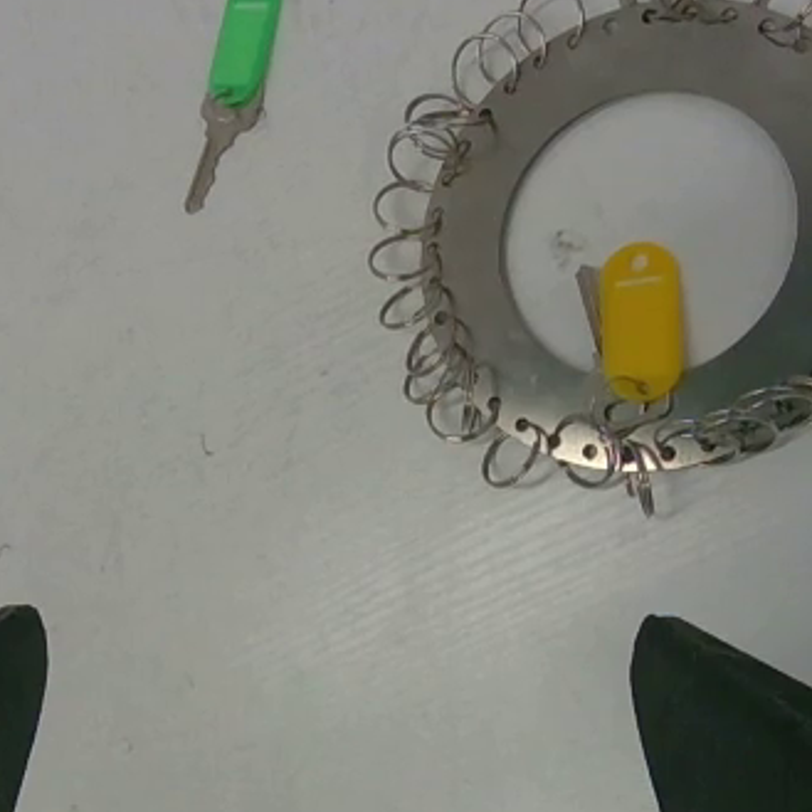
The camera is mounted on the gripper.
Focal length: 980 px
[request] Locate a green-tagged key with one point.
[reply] (230, 90)
